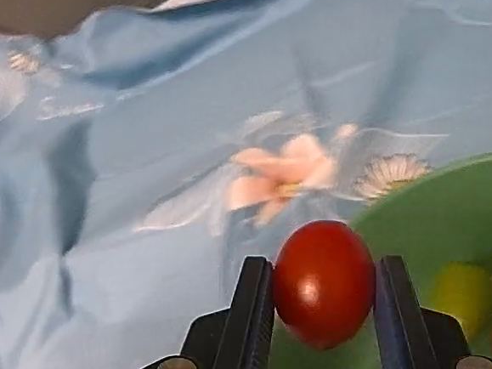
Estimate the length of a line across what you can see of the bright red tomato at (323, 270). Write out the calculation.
Real size ~ 3.0 cm
Edges: (323, 221), (323, 349)
Apparent size = 349 - 221 = 128 px
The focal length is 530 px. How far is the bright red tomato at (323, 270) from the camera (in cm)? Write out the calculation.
Distance from the camera = focal length * real size / apparent size = 530 * 3.0 / 128 = 12.4 cm
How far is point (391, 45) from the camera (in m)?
0.451
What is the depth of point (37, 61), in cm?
60.1
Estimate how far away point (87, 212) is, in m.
0.456
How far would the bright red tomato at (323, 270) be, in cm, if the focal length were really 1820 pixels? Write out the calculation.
Distance from the camera = focal length * real size / apparent size = 1820 * 3.0 / 128 = 42.7 cm
